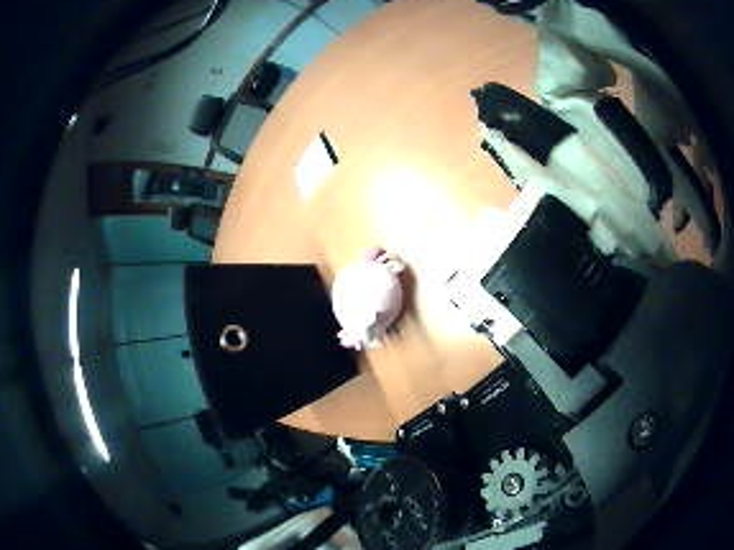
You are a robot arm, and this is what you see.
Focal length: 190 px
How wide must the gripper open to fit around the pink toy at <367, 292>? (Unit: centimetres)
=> 10.5 centimetres
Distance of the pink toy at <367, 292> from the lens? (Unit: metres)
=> 0.262 metres
